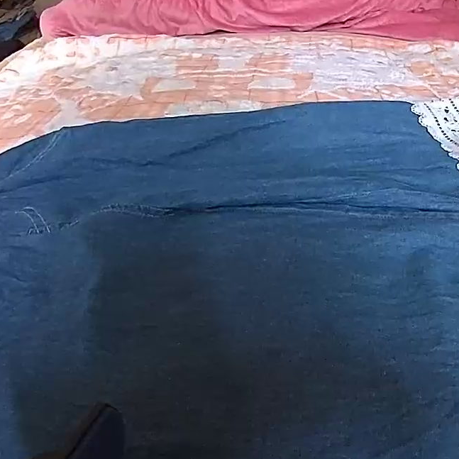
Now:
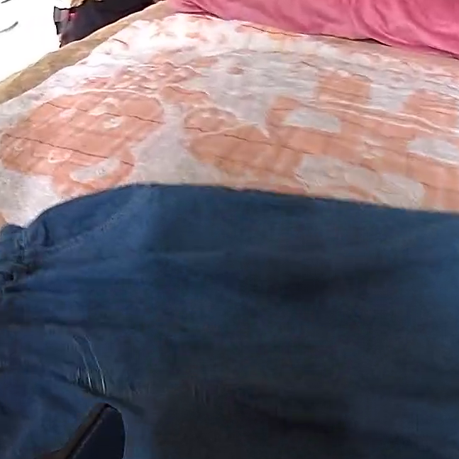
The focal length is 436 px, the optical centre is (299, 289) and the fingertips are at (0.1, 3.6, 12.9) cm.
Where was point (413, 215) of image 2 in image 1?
[250, 111]
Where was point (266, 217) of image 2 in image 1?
[148, 129]
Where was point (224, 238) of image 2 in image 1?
[121, 141]
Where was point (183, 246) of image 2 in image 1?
[93, 148]
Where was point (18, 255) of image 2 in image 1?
out of view
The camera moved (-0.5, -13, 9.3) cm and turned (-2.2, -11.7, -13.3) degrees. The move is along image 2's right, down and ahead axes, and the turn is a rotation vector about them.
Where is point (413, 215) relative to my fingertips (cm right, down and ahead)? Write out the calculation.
In image 1: (250, 111)
Lens distortion: too large to triangulate
Depth ≈ 28.8 cm
Right of the camera ≈ 7.8 cm
Down from the camera ≈ -5.1 cm
From the fingertips = (right, down, depth) − fingertips = (7.8, -5.1, 28.8) − (0.1, 3.6, 12.9) = (7.7, -8.7, 15.9) cm
Is that point where the fingertips would close? no
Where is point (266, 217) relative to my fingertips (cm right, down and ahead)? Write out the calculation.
In image 1: (148, 129)
Lens distortion: too large to triangulate
Depth ≈ 27.5 cm
Right of the camera = (x − centre x) × depth / focal length = (266 − 299) × 27.5 / 436 = -2.1 cm
Down from the camera = (y − centre y) × depth / focal length = (217 − 289) × 27.5 / 436 = -4.5 cm
From the fingertips = (right, down, depth) − fingertips = (-2.1, -4.5, 27.5) − (0.1, 3.6, 12.9) = (-2.2, -8.1, 14.6) cm
Is that point where the fingertips would close? no
